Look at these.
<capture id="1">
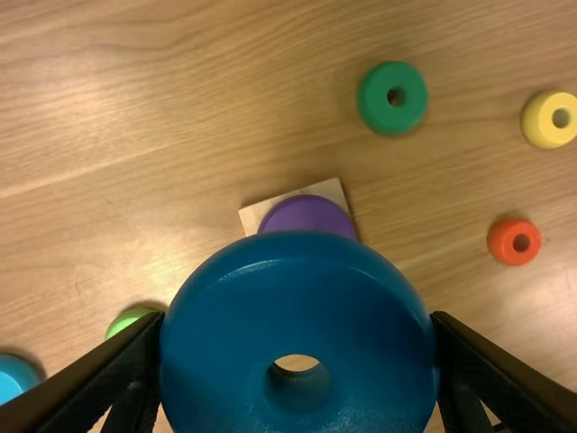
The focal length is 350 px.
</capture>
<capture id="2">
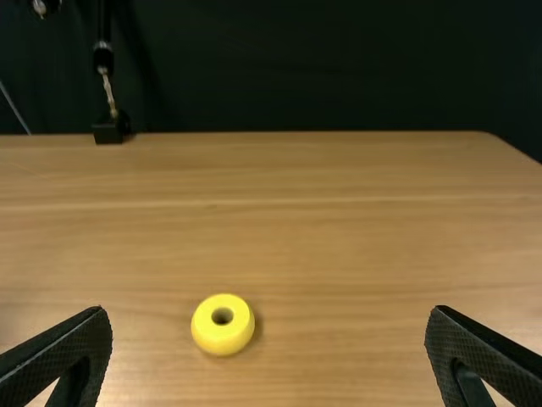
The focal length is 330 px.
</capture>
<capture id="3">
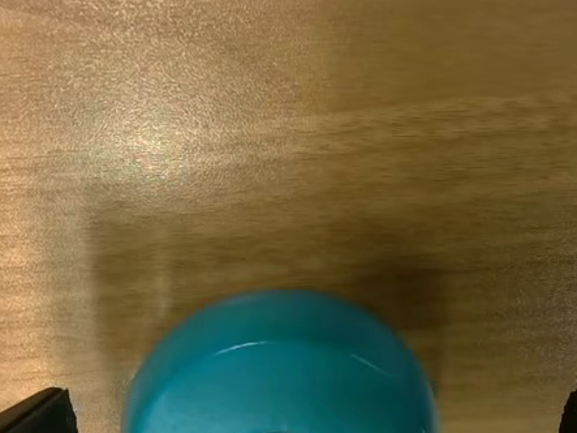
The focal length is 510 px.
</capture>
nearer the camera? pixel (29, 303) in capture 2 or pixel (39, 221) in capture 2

pixel (29, 303) in capture 2

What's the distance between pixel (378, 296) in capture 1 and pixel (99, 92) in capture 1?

28 cm

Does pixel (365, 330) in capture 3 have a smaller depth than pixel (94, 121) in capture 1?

yes

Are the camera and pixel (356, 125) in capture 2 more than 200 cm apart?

no

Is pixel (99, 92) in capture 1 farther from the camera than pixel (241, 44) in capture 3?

yes

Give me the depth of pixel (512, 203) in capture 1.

32 cm

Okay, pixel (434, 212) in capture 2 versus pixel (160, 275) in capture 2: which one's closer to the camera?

pixel (160, 275) in capture 2

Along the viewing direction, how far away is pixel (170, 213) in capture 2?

40 cm

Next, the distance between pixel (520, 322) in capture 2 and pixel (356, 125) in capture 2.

49 cm

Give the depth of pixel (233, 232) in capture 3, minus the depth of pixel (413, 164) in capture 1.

-21 cm

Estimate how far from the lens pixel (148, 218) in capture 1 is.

29 cm

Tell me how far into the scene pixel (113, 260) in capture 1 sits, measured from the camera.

29 cm

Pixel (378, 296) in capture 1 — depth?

7 cm

